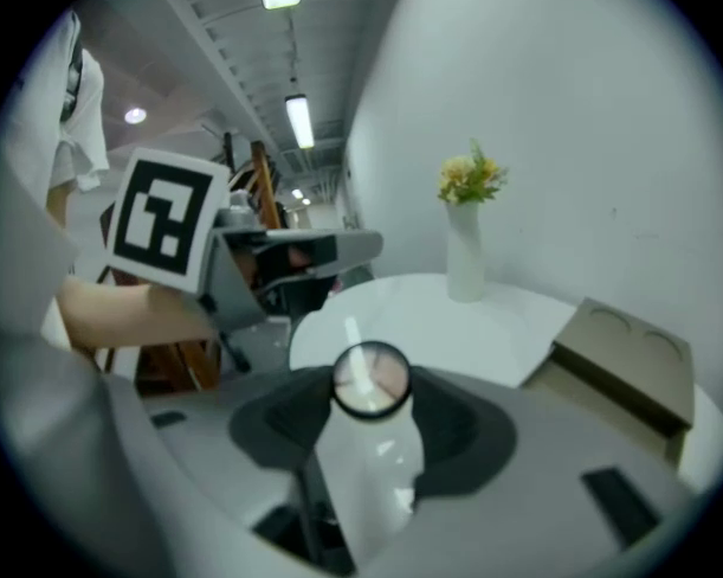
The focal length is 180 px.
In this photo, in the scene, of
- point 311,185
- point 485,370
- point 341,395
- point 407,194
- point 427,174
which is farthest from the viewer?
point 311,185

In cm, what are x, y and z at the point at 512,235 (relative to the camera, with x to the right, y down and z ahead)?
(44.2, -15.5, 40.7)

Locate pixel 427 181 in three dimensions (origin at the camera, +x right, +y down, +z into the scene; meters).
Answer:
(0.326, -0.531, 0.763)

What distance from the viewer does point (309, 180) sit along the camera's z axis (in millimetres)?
3952

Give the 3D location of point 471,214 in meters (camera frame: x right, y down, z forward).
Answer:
(0.234, -0.157, 0.323)

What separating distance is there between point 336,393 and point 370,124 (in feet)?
6.22

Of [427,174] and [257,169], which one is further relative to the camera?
[257,169]

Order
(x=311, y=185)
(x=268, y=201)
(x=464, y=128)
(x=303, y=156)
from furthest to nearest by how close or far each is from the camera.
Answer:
(x=311, y=185) > (x=303, y=156) > (x=268, y=201) > (x=464, y=128)

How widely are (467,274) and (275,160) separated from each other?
13.338ft

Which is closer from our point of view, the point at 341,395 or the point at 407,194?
the point at 341,395

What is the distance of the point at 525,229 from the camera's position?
1.171ft

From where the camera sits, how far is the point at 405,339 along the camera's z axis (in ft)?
1.09

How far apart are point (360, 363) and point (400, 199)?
1.26m

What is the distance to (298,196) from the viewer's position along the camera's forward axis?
413.3 centimetres

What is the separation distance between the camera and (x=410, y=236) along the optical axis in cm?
116.9

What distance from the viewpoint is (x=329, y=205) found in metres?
4.36

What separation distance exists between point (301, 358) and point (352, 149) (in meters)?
2.88

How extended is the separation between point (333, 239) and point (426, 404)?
0.376 ft

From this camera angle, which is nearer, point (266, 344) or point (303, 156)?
point (266, 344)

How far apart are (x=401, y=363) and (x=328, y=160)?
4.52 meters

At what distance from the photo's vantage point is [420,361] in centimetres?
27.2

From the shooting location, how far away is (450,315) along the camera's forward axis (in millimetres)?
366

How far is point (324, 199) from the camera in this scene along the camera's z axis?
166.87 inches
